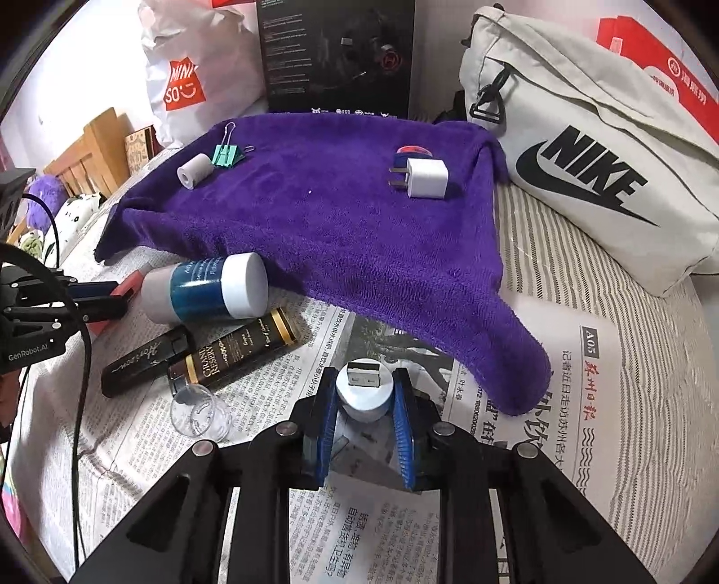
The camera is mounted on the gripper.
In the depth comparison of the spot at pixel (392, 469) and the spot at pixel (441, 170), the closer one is the spot at pixel (392, 469).
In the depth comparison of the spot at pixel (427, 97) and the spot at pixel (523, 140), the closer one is the spot at pixel (523, 140).
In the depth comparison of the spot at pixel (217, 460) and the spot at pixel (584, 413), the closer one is the spot at pixel (217, 460).
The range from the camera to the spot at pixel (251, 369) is 13 cm.
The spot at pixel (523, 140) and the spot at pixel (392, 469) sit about 27 cm from each other.
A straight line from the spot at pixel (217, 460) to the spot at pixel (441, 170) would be 22 cm long.
